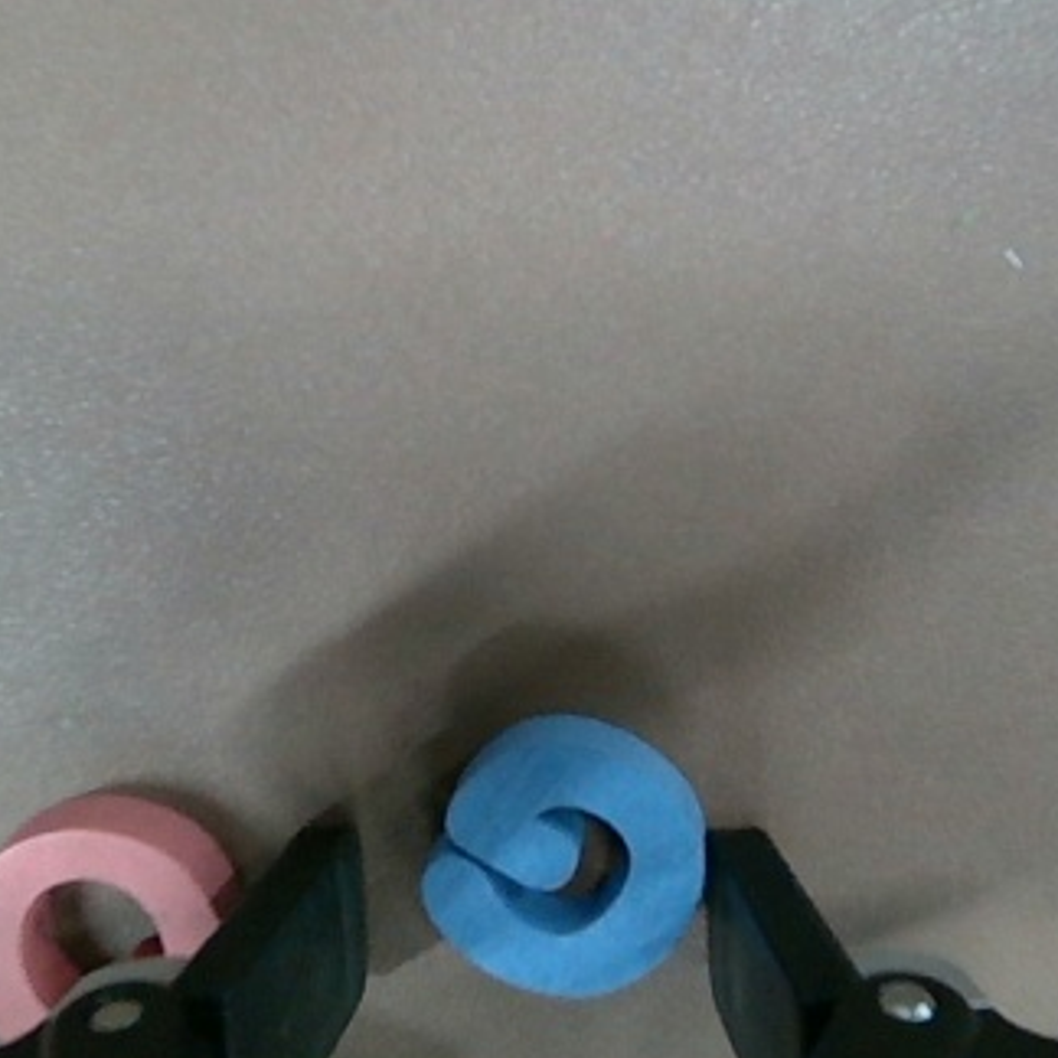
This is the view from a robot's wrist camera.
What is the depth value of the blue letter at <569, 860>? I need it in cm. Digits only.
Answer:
14.5
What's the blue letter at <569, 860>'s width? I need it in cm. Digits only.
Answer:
3.1
